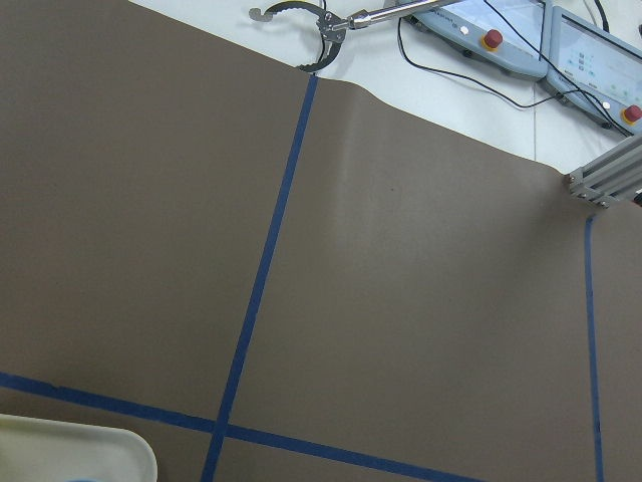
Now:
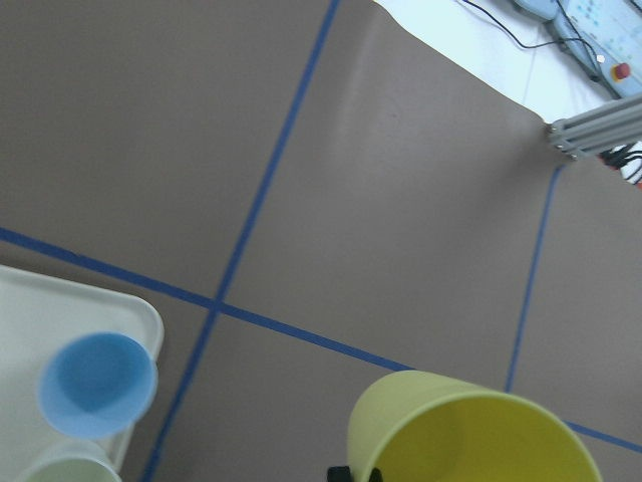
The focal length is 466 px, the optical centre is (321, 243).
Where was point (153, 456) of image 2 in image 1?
out of view
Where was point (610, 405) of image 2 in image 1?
out of view
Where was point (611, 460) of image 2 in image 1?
out of view
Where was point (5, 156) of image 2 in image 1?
[75, 353]
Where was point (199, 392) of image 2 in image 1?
out of view
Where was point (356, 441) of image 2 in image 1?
out of view
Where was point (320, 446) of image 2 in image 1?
out of view
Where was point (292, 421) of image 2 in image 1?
out of view
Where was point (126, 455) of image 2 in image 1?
out of view
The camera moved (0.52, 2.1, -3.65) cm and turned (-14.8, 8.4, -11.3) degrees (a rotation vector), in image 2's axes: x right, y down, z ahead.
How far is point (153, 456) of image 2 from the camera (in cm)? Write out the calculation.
In image 1: out of view, so can't triangulate
Depth ≈ 43.1 cm
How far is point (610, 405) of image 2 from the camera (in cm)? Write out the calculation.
In image 1: out of view, so can't triangulate
Depth ≈ 78.3 cm
